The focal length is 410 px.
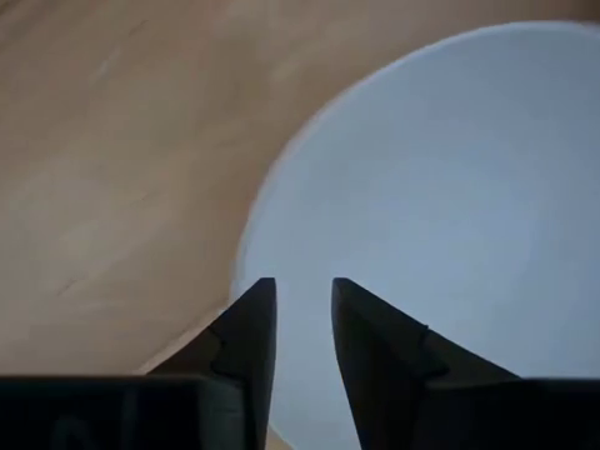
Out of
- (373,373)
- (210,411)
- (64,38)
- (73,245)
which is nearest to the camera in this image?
(210,411)

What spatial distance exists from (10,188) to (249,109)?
0.323 ft

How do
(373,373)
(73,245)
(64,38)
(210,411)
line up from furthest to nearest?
(73,245)
(64,38)
(373,373)
(210,411)

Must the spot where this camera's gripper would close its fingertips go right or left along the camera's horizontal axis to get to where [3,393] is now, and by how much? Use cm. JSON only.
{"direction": "left", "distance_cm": 2.8}

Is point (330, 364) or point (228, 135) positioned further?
point (330, 364)

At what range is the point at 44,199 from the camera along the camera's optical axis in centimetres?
15.4

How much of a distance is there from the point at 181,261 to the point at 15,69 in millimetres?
96

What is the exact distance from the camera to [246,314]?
8.1 cm

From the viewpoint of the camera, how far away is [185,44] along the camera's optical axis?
14.6 cm

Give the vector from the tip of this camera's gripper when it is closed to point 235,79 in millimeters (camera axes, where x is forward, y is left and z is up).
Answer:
(45, 27, 76)

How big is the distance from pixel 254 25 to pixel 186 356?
0.128m

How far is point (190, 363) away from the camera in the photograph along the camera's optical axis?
0.200ft

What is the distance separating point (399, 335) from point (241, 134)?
11.4cm

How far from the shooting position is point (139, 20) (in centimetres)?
14.0

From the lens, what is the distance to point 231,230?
17.8 cm

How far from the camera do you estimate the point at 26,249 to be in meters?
0.160

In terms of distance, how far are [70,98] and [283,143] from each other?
8.2 centimetres

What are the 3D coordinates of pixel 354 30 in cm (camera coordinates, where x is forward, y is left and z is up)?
(15.8, -2.1, 7.5)

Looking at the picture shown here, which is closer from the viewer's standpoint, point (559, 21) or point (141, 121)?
point (141, 121)

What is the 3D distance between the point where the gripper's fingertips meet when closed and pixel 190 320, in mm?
100

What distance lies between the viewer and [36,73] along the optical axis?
5.43 inches

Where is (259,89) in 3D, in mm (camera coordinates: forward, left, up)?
(158, 16, 53)

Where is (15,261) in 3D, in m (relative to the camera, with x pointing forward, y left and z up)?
(0.161, 0.120, -0.015)

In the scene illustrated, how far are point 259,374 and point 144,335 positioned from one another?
0.137 metres

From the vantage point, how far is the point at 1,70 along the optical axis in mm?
135

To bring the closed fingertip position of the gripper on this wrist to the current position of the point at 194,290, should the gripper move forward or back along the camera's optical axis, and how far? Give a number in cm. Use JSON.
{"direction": "forward", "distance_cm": 7.4}
